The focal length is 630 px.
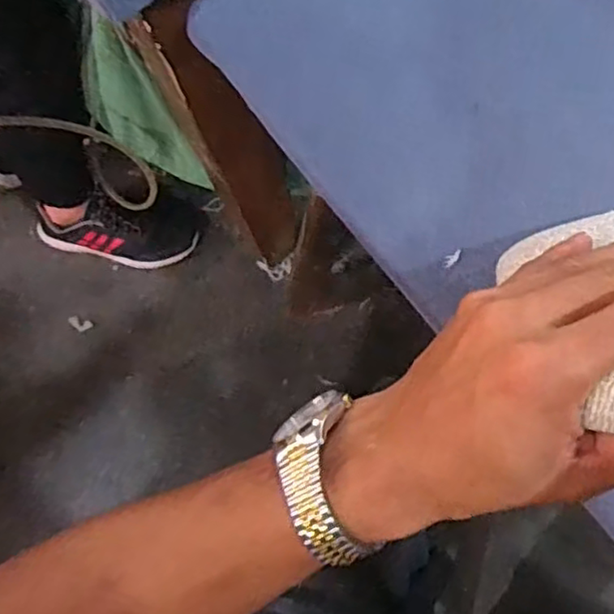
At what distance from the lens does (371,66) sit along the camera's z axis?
0.423 metres

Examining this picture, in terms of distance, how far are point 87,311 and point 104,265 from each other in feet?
0.281

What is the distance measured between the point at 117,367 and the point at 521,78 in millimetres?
936

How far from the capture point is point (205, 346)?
1165 mm

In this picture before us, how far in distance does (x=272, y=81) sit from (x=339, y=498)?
28.6 cm

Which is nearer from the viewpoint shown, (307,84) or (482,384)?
(482,384)

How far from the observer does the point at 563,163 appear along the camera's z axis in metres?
0.393

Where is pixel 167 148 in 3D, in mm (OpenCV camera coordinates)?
(-189, -222, 887)

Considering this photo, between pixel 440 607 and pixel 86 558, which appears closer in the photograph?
pixel 86 558

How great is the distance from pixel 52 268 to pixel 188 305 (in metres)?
0.270

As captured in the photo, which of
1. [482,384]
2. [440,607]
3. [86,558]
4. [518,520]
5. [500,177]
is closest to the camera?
[482,384]

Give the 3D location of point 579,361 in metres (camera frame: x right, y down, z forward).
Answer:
(0.090, 0.018, 0.203)

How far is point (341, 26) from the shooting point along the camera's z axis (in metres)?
0.428

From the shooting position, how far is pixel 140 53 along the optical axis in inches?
24.58

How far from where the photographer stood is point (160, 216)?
1180mm

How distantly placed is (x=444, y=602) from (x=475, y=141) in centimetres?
39.0

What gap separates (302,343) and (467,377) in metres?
0.902

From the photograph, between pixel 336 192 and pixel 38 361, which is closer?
pixel 336 192

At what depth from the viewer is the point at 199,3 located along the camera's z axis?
440 millimetres

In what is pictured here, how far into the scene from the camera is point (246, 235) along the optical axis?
1.172 meters

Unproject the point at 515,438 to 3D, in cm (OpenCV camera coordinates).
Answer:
(7.1, 4.4, 21.7)

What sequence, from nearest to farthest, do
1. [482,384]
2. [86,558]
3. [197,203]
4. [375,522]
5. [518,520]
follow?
[482,384]
[375,522]
[86,558]
[518,520]
[197,203]

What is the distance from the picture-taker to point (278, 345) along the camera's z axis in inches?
43.91
